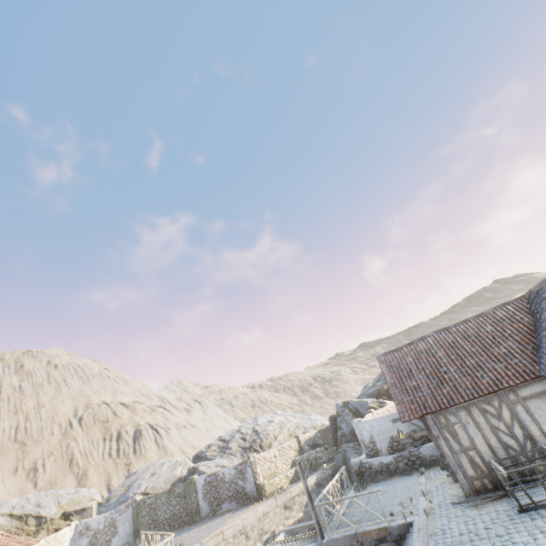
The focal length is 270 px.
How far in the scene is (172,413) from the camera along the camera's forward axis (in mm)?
71375

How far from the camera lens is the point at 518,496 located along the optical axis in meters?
8.91

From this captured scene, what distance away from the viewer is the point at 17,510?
2645cm

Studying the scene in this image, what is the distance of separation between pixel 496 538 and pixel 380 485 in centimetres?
884

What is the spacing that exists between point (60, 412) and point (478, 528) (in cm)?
7852

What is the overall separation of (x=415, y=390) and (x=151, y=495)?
27.1 metres

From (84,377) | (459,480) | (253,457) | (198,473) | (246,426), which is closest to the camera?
(459,480)

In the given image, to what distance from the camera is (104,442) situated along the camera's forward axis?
174 ft

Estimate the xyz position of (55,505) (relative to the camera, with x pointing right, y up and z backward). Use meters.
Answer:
(-21.93, -23.39, -27.47)

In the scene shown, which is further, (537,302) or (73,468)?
(73,468)

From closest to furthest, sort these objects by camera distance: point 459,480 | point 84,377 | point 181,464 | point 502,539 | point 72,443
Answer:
point 502,539, point 459,480, point 181,464, point 72,443, point 84,377

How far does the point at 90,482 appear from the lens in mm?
43562

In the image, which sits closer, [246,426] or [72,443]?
[246,426]

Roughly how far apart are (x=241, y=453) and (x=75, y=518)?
1663 cm

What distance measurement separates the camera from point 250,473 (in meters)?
23.8

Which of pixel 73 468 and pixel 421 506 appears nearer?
pixel 421 506

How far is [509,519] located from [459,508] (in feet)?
6.43

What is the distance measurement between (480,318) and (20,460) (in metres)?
69.8

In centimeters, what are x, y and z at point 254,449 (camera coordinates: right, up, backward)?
(-209, -2009, -3112)

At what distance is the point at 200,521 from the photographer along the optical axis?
75.2 ft

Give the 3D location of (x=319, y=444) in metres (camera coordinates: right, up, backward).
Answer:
(4.90, -18.11, -28.77)

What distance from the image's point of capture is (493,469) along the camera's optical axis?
9742mm

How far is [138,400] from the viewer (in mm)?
77062
